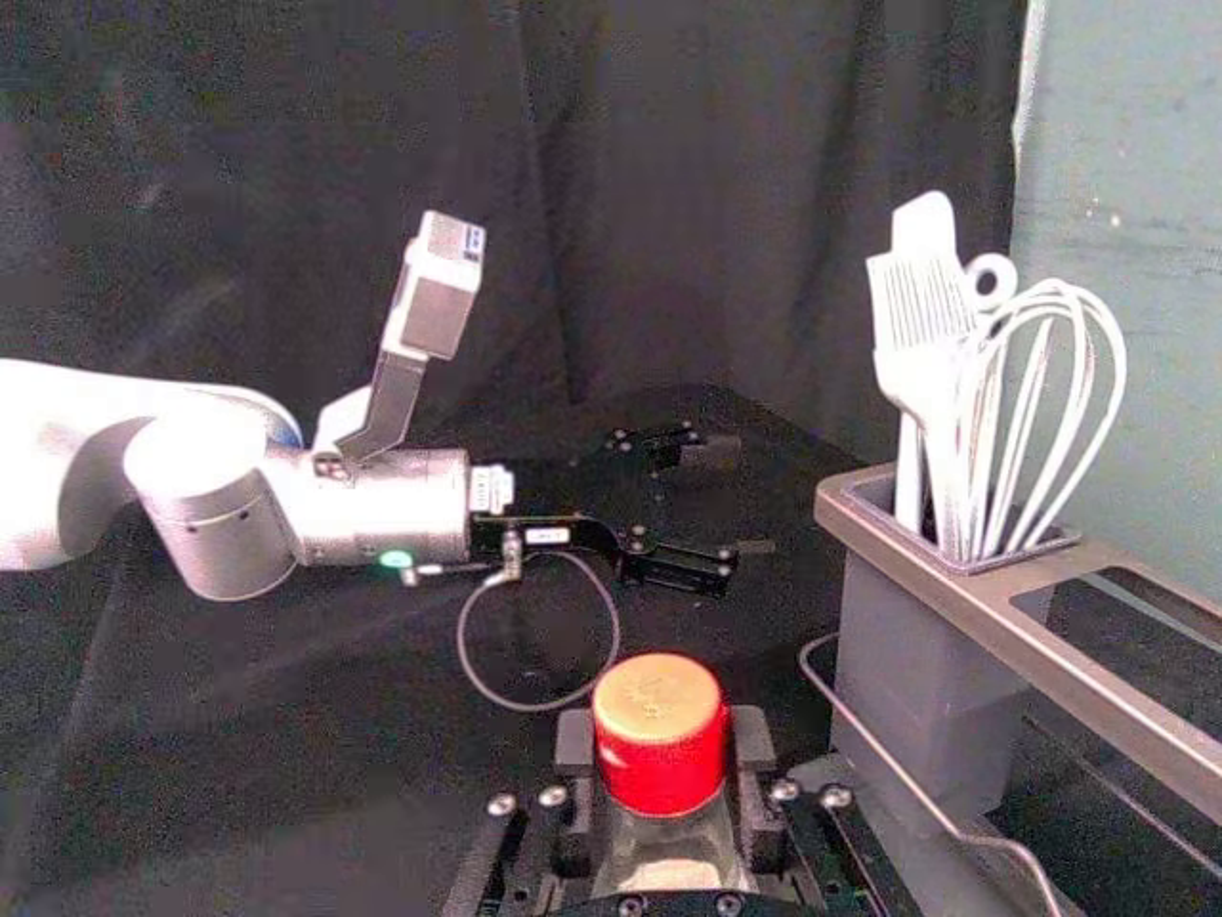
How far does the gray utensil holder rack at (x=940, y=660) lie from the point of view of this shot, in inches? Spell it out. ten inches
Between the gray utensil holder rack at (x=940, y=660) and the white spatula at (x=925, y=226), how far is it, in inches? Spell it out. six inches
